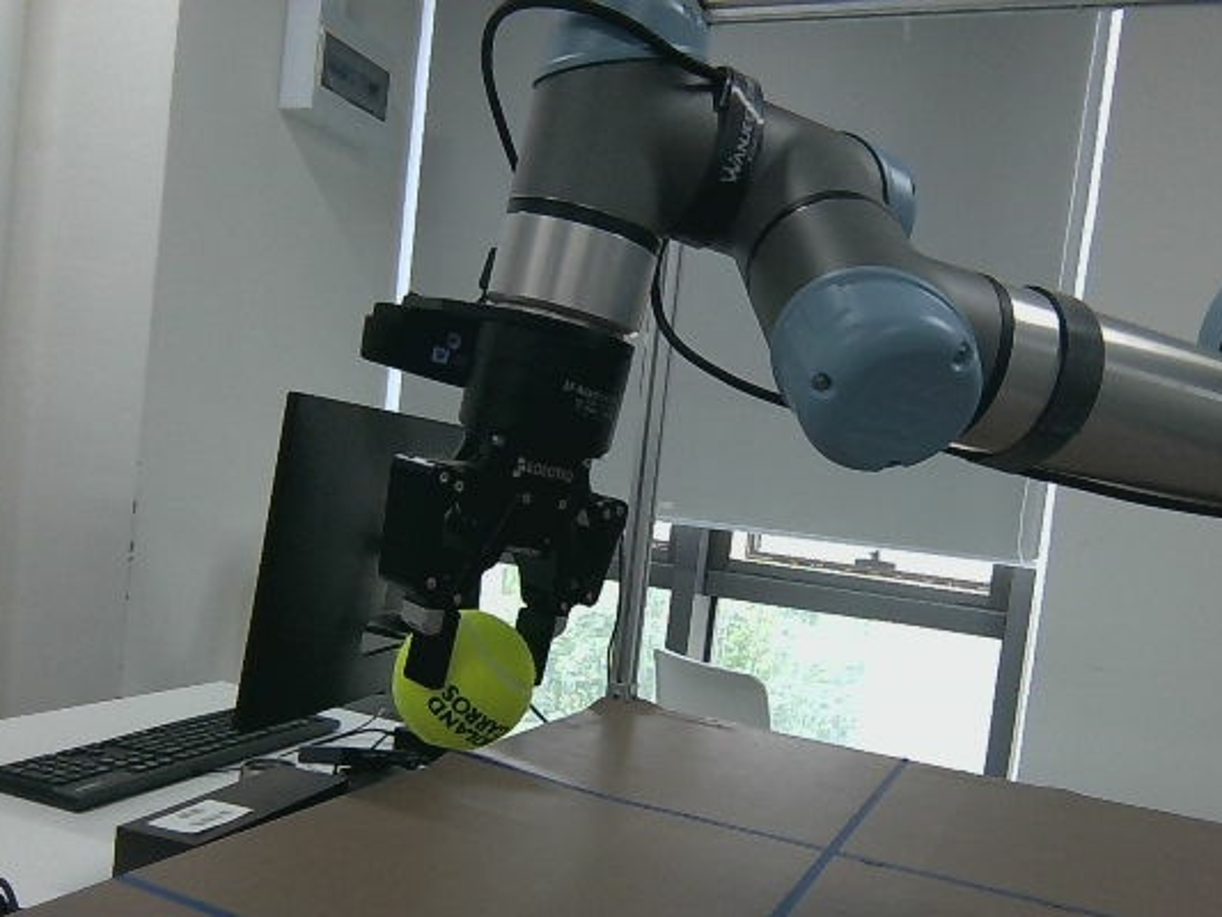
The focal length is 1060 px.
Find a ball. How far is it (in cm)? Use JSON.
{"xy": [480, 704], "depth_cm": 50.2}
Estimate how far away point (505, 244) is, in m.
0.487
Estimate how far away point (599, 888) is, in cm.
79.3
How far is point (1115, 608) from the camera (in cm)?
228.3
